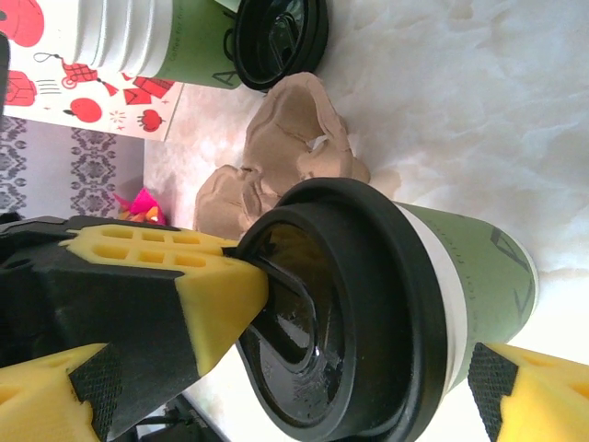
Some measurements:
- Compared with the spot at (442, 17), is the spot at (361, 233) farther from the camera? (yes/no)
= no
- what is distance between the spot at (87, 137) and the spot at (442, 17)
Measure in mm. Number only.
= 616
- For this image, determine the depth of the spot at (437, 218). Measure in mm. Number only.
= 132
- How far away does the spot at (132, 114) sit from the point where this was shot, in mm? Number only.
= 495
